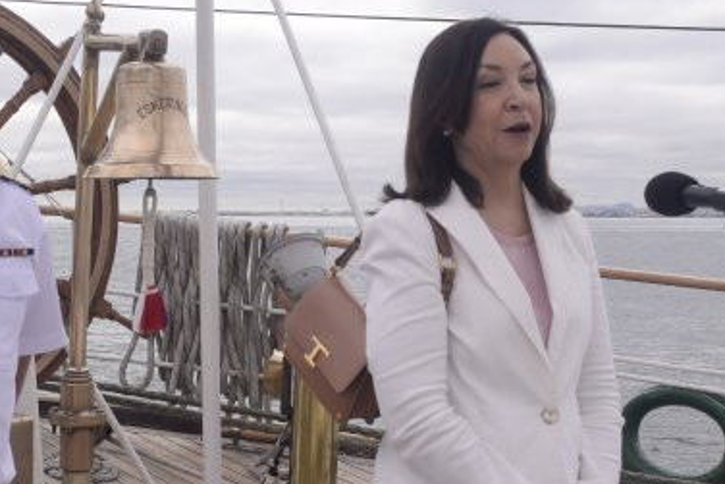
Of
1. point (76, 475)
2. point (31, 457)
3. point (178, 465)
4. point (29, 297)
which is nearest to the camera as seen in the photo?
point (29, 297)

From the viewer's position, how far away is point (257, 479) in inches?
214

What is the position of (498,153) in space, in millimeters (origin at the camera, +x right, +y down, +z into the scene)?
(186, -121, 1952)

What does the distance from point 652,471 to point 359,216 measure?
7.53 feet

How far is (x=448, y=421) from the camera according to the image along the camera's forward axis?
72.7 inches

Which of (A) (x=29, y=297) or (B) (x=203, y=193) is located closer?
(A) (x=29, y=297)

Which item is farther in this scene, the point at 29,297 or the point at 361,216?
the point at 361,216

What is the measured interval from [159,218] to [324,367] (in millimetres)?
4704

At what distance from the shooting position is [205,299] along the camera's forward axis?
154 inches

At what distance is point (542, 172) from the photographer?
208 centimetres

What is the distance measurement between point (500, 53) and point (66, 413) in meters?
1.68

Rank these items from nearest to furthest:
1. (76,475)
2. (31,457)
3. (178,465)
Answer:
(76,475), (31,457), (178,465)

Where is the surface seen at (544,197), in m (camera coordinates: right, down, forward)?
(0.26, -0.06, 2.07)

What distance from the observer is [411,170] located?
200 centimetres

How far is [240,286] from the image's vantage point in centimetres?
621

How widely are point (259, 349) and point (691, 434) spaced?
12065 millimetres

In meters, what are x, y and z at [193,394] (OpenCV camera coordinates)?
(-0.79, 0.71, 6.50)

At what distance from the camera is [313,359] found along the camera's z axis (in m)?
2.21

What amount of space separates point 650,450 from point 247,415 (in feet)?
33.9

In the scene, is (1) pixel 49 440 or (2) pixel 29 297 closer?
(2) pixel 29 297

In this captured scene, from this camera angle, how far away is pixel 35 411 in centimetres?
382

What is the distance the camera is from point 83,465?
10.6 feet

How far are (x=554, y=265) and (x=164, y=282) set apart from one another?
468 cm
